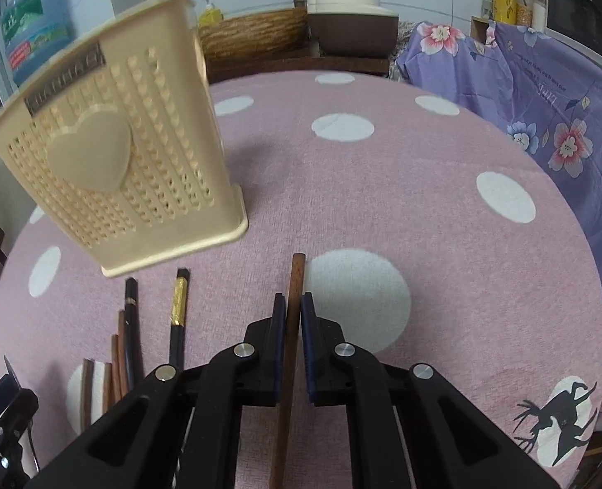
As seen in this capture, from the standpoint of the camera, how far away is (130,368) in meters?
0.114

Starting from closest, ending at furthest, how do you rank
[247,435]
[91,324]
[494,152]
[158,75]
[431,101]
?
[158,75] < [247,435] < [91,324] < [494,152] < [431,101]

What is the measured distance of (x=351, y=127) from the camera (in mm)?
260

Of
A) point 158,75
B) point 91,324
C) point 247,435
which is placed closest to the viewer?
point 158,75

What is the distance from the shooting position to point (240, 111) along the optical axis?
1.045ft

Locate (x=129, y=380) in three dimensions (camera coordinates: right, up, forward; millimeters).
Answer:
(-101, -83, 110)

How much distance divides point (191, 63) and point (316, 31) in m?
0.602

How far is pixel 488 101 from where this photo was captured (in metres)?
0.447

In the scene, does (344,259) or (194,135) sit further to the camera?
(344,259)

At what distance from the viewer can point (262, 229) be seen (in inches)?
7.09

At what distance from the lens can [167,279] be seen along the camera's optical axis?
161 millimetres

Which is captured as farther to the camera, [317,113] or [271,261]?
[317,113]

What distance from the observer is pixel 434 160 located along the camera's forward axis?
0.214 metres

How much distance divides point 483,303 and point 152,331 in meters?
0.211

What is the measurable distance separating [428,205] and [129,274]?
24.0cm

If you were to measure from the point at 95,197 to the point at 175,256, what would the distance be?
0.241 ft

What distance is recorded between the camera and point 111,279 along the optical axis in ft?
0.538

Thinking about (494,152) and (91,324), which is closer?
(91,324)

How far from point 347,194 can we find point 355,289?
0.081 metres

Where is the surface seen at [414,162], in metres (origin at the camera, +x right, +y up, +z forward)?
(0.108, 0.076, 0.214)

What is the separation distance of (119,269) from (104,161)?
0.100m

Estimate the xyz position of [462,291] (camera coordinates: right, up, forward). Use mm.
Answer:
(101, -30, 135)

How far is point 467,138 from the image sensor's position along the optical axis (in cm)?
24.0
